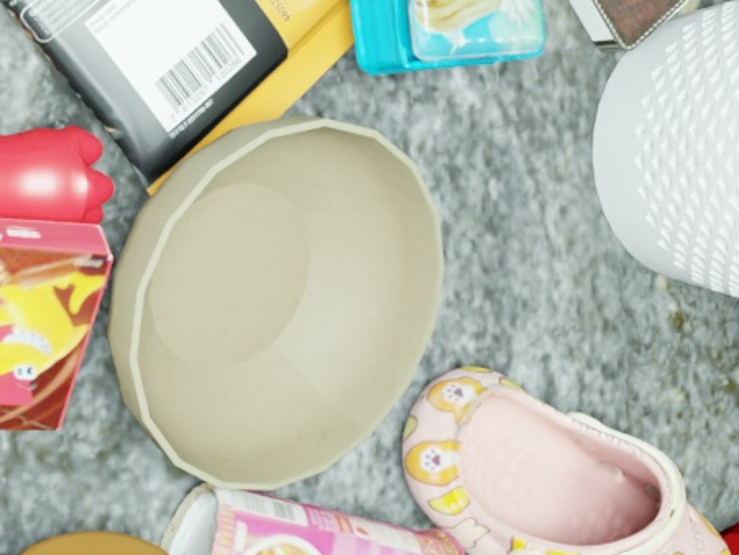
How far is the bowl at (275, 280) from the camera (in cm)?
60.6
